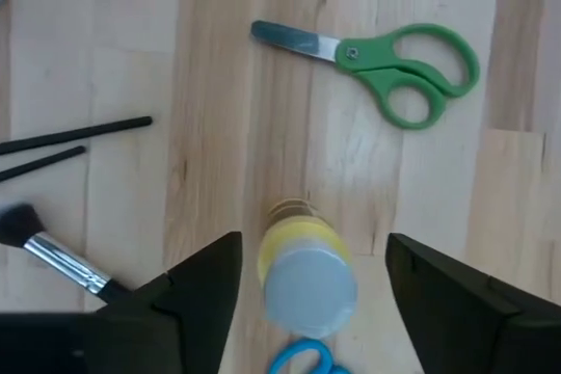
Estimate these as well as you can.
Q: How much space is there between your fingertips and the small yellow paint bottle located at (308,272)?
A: Estimated at 0.7 inches.
